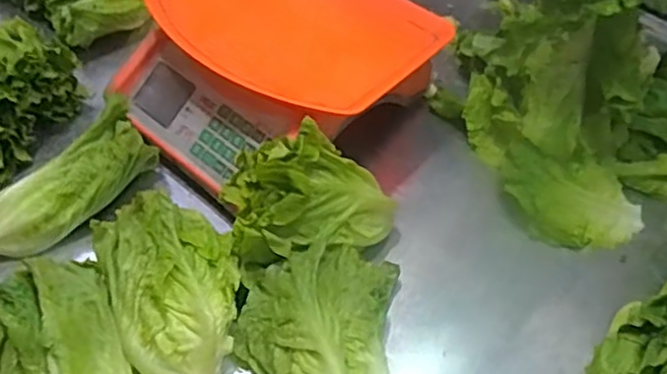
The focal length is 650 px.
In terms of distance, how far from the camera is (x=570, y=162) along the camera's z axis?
713 millimetres

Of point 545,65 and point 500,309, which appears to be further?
point 545,65

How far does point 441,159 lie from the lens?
743 mm

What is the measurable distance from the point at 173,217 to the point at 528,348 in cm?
33.4

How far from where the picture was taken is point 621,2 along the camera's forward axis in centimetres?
56.6

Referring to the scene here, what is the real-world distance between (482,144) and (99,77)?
472mm

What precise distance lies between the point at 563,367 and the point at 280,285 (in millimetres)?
258

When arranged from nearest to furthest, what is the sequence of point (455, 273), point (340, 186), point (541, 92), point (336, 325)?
point (336, 325), point (340, 186), point (455, 273), point (541, 92)

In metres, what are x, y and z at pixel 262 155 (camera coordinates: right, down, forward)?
(-0.060, -0.026, 0.554)

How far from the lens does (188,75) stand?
2.254ft

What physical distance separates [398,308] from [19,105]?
1.408 feet

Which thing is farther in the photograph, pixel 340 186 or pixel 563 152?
pixel 563 152

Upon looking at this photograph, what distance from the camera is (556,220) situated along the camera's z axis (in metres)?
0.663

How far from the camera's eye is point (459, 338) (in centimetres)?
59.9

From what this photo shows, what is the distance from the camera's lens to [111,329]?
50.4 centimetres

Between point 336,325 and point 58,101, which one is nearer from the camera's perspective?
point 336,325

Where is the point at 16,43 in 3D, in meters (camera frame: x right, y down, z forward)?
(-0.329, -0.149, 0.672)

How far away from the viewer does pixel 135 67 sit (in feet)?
2.296

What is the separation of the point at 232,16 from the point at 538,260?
41.1cm

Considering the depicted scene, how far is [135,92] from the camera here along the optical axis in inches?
27.51

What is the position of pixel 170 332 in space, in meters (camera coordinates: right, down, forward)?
(-0.124, 0.111, 0.503)

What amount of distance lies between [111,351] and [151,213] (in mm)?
111

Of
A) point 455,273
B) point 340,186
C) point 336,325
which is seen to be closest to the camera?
point 336,325
